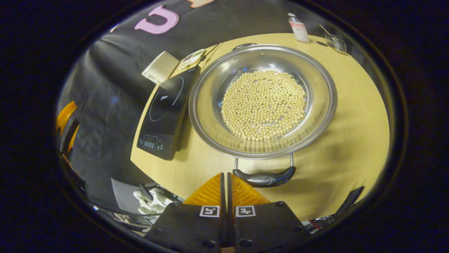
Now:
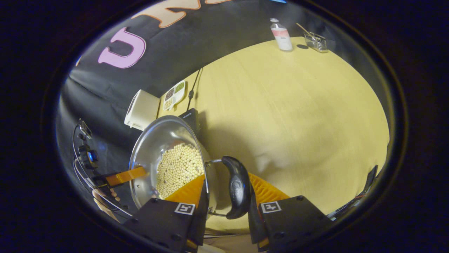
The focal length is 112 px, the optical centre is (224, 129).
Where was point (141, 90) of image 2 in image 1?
[165, 52]
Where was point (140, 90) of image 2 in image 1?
[164, 52]
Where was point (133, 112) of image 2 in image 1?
[152, 66]
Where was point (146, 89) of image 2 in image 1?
[170, 52]
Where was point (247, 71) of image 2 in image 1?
hidden
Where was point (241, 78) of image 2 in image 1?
hidden
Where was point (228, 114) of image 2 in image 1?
hidden
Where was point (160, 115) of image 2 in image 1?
[174, 72]
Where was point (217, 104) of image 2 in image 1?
hidden
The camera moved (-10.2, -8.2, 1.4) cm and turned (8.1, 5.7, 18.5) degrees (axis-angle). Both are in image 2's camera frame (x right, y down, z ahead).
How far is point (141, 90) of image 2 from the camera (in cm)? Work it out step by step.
In image 1: (165, 52)
Lens distortion: too large to triangulate
Estimated depth ≈ 47.2 cm
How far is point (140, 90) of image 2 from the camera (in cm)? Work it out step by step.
In image 1: (164, 52)
Lens distortion: too large to triangulate
Estimated depth ≈ 46.3 cm
